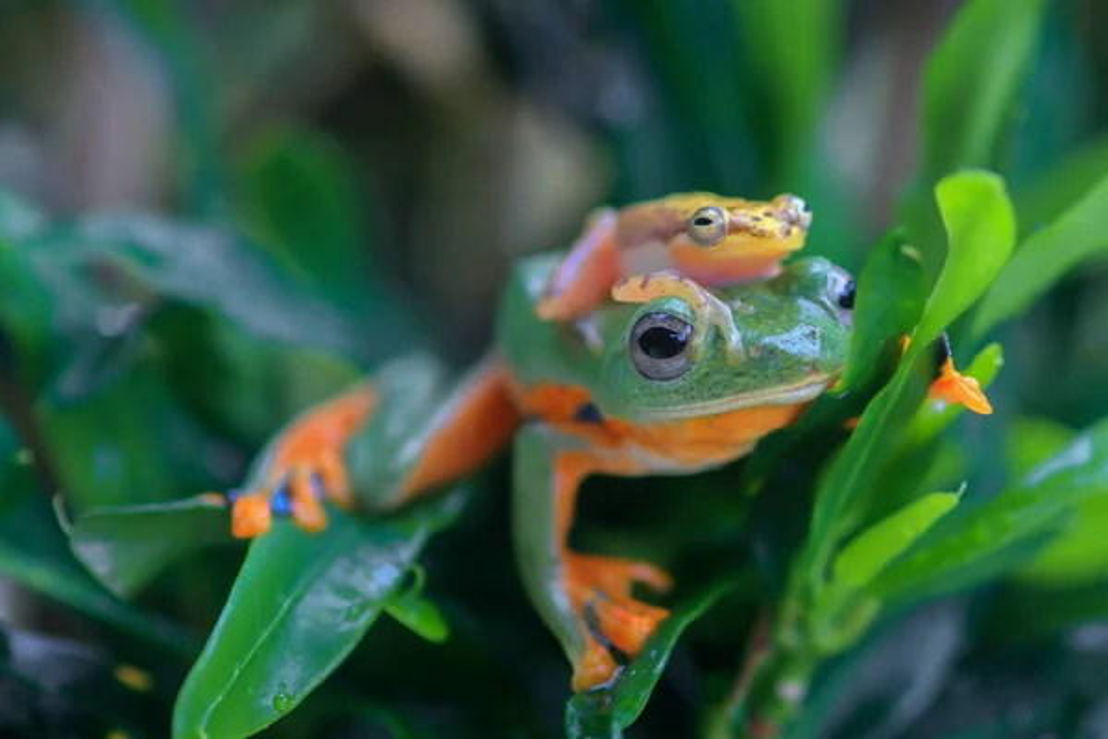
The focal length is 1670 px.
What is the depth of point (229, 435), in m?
0.25
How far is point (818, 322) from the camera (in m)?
0.18
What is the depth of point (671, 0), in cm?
26.3
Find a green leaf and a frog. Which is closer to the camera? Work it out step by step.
Green leaf: pixel (909, 387), depth ≈ 18.2 cm
Frog: pixel (571, 431), depth ≈ 20.6 cm
Comparison: 18.2 < 20.6
Answer: green leaf
